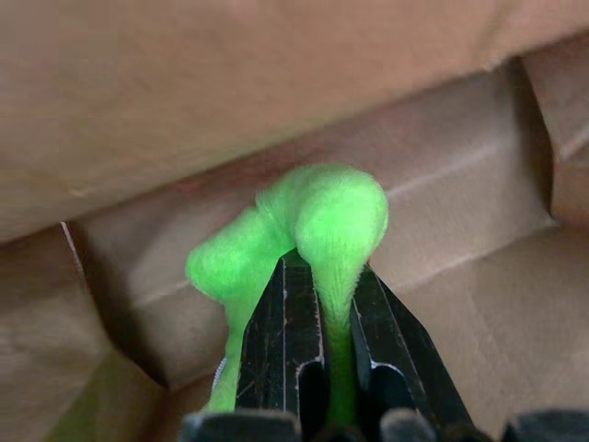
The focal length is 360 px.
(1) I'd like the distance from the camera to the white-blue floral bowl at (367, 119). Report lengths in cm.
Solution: white-blue floral bowl not found
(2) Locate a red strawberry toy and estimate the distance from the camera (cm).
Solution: red strawberry toy not visible
(3) camera to the bright green plush toy at (324, 215) distance pls
Report lengths in cm.
Solution: 7.8
